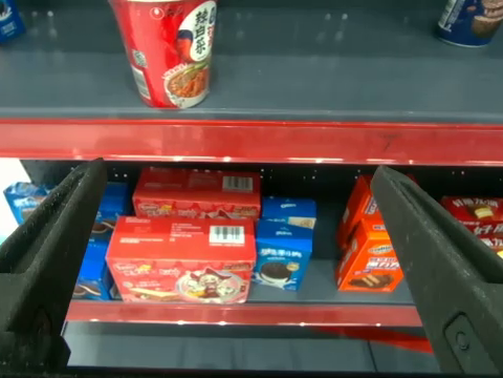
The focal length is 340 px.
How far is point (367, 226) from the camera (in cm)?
55.7
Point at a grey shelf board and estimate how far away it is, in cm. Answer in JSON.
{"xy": [335, 59], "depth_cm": 40.6}
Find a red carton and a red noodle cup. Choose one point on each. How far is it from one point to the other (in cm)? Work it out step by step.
Red carton: at (180, 260), depth ~ 51.6 cm
Red noodle cup: at (166, 26), depth ~ 27.7 cm
Offset in the image plane ~ 23.6 cm
Depth offset = 51.6 - 27.7 = 23.9 cm
Distance = sqrt(offset in the image plane**2 + depth offset**2) = sqrt(23.6**2 + 23.9**2) = 33.6 cm
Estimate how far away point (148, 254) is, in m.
0.519
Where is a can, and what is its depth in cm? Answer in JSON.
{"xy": [468, 24], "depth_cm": 41.8}
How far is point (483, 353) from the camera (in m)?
0.073
